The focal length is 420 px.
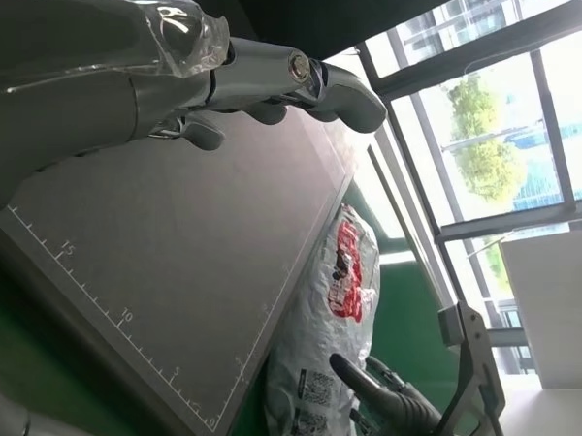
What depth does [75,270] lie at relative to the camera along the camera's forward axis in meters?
0.205

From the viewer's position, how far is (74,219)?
21.1 centimetres

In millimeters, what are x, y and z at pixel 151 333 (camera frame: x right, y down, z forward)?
(-80, 67, 237)

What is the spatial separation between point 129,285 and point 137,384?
54 millimetres

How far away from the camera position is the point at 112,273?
0.223 m

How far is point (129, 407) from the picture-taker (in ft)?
0.738

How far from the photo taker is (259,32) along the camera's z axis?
1.340 feet

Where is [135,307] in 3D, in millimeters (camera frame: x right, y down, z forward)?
(-88, 51, 231)

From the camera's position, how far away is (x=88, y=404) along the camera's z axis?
211 millimetres

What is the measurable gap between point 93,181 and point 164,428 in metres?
0.146

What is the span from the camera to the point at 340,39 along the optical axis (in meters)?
0.392

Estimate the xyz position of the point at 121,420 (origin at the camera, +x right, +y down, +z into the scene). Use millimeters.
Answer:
(-93, 111, 224)

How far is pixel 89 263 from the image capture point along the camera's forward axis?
0.213 m

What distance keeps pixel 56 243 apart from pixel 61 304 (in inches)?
1.18

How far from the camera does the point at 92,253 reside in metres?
0.216
